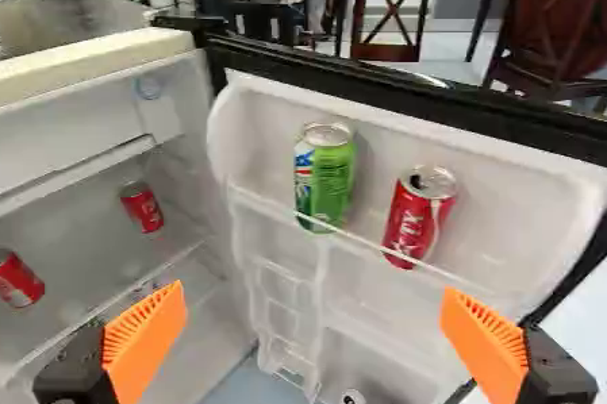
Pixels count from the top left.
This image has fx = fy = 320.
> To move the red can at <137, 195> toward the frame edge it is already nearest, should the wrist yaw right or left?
right
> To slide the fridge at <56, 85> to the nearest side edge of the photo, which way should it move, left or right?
left
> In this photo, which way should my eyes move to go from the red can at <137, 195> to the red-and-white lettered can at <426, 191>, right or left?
right
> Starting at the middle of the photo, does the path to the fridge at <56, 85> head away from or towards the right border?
away from
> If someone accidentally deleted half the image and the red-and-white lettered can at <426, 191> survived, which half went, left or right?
left
